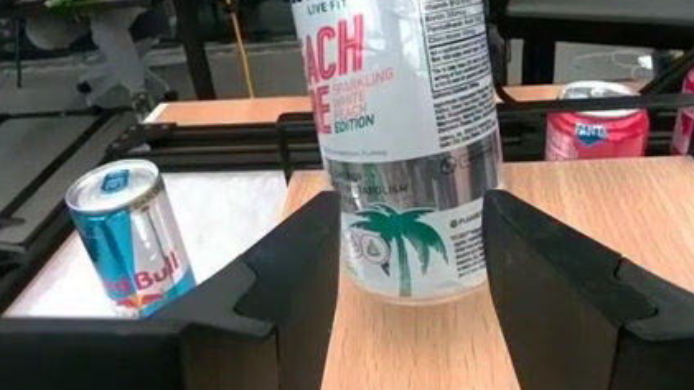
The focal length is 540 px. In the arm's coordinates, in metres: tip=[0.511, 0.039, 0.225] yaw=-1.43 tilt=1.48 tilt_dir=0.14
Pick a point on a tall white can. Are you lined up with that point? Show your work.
Tall white can: at (394, 65)
Where the gripper would land if lowered vertically: below the image
Gap right in the image ≈ 0.001 m
Gap up in the image ≈ 0.042 m
Image right, in the arm's axes = (cos(yaw), sin(yaw)) = (cos(-1.43), sin(-1.43)) = (0.140, -0.990)
Image up, in the arm's axes = (-sin(yaw), cos(yaw)) = (0.990, 0.140)
Move = gap right × image right + gap up × image up = 0.001 × (0.140, -0.990) + 0.042 × (0.990, 0.140) = (0.042, 0.005) m
Goal = tip + move = (0.511, 0.039) + (0.042, 0.005) = (0.553, 0.044) m
Length of the move = √(0.042² + 0.005²) = 0.042 m
Lined up (within 0.02 m)? 0.042 ≥ 0.02, so no
